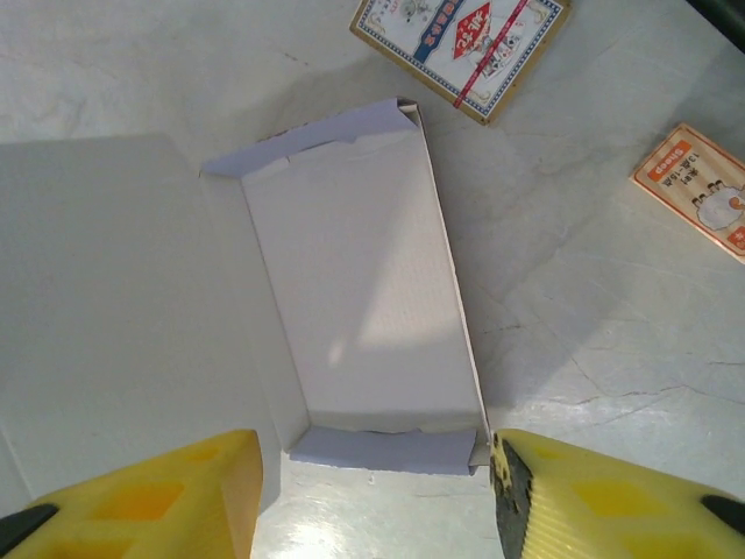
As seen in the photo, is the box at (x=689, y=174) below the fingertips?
no
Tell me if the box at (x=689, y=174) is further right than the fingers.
yes
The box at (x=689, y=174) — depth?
7.4 inches
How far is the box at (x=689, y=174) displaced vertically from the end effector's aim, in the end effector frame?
up 1.1 inches
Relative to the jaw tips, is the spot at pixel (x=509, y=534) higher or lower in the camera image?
lower
